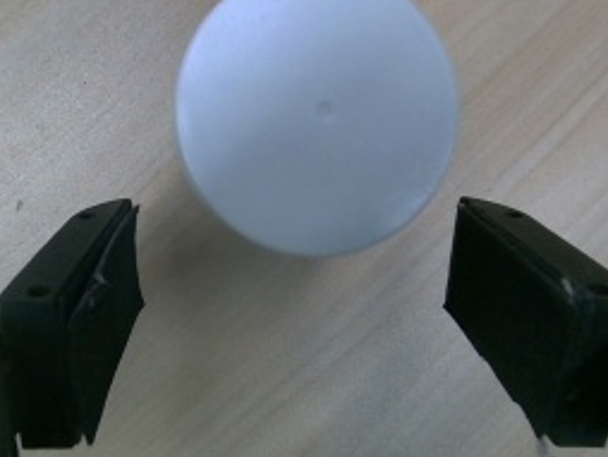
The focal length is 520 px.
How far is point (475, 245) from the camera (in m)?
0.09
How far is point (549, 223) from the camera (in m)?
0.14
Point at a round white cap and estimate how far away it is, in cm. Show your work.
Pixel: (319, 96)
Edge pixels: (178, 110), (458, 110)
Apparent size = 458 - 178 = 280 px
Actual size ~ 4.0 cm
Depth = focal length * actual size / apparent size = 520 * 4.0 / 280 = 7.4 cm
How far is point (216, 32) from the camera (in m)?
0.07
